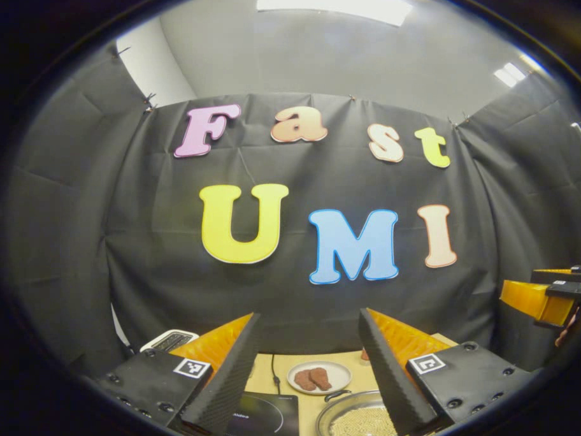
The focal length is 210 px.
The camera sees pixel (216, 227) at a depth of 73.5 centimetres.
The front-to-back separation from pixel (322, 282) back to pixel (394, 83) is 90.5 centimetres.
Pixel (232, 183) lies at roughly 79.6 centimetres from the camera.
For pixel (179, 305) versus pixel (362, 85), closer to the camera is pixel (179, 305).
The estimated depth of pixel (270, 224) from the camera is 74.6 centimetres.
Pixel (179, 305) and pixel (394, 83) are 287.5 centimetres apart.
